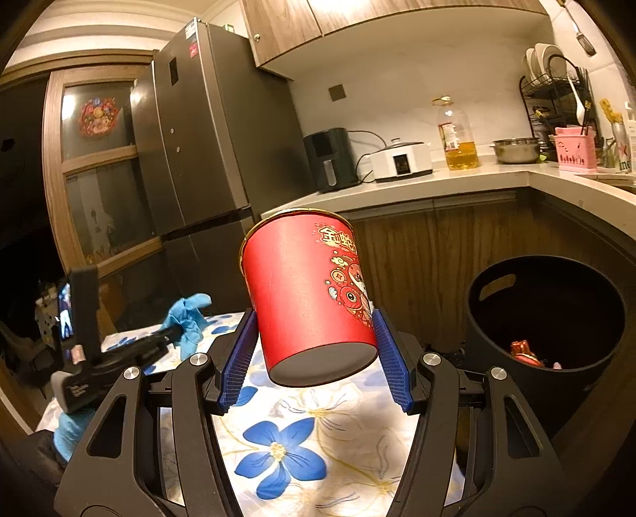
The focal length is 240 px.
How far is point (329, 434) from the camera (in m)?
0.196
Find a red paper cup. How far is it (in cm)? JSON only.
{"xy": [310, 294], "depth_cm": 10.4}
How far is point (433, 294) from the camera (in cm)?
78.1
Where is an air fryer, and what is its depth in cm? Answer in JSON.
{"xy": [332, 159], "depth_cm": 106.2}
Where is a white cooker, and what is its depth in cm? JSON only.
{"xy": [402, 161], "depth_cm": 86.8}
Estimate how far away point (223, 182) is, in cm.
81.7
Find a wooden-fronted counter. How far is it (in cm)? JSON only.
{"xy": [457, 183], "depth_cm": 60.6}
